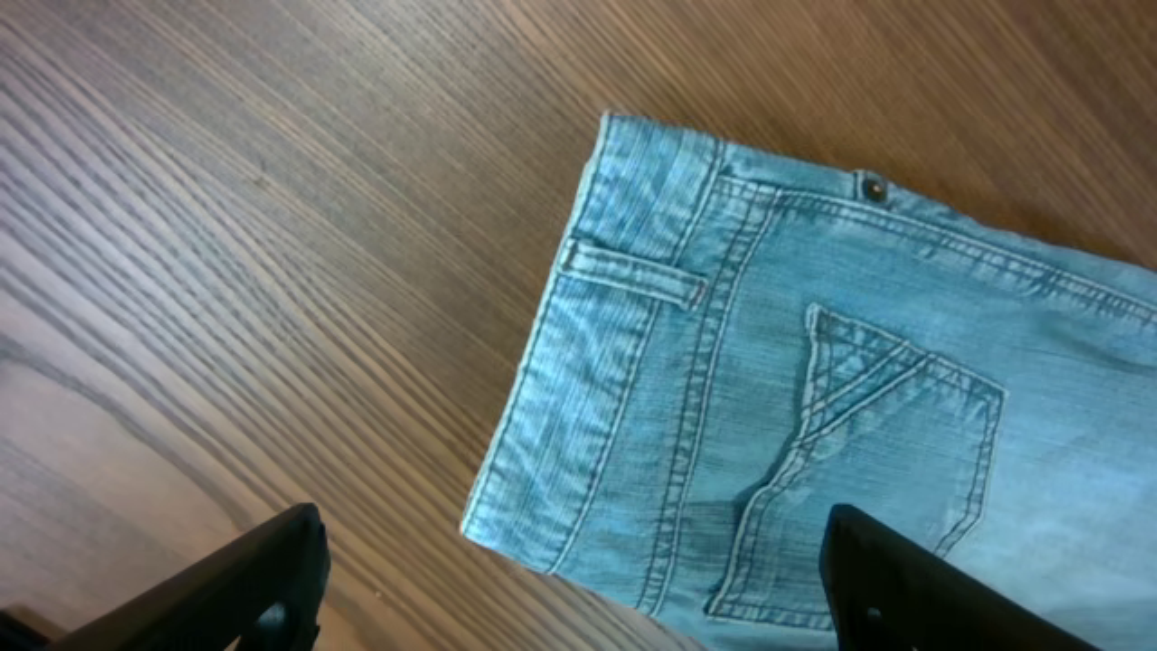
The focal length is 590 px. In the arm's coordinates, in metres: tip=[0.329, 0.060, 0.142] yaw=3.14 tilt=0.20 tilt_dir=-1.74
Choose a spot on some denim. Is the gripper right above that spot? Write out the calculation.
Denim: at (814, 346)
Going straight down, the gripper lands at: (565, 315)
Error right in the picture ≈ 0.102 m
Error up in the picture ≈ -0.012 m
Picture right, in the arm's axes = (cos(yaw), sin(yaw)) = (cos(3.14), sin(3.14)) = (-1.000, 0.002)
Picture up, in the arm's axes = (-sin(yaw), cos(yaw)) = (-0.002, -1.000)
Move = error right × picture right + error up × picture up = 0.102 × (-1.000, 0.002) + (-0.012) × (-0.002, -1.000) = (-0.102, 0.012) m
New position = tip + move = (0.329, 0.060) + (-0.102, 0.012) = (0.227, 0.072) m
Distance to move = √((-0.102)² + 0.012²) = 0.103 m
Lined up (within 0.02 m)? 0.103 ≥ 0.02, so no
